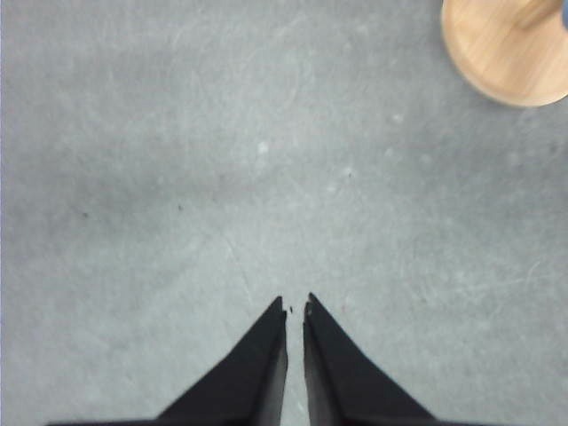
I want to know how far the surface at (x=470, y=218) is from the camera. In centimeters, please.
The camera is 36.2 cm from the surface at (x=470, y=218).
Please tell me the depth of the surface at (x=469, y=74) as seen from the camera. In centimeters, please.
Somewhere near 37.6 cm.
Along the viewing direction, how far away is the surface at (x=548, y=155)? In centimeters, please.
Its depth is about 37.9 cm.
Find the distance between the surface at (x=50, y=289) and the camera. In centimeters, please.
Roughly 31.6 cm from the viewpoint.
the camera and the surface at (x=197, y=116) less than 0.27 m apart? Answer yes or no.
no
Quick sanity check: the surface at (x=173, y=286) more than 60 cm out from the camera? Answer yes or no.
no
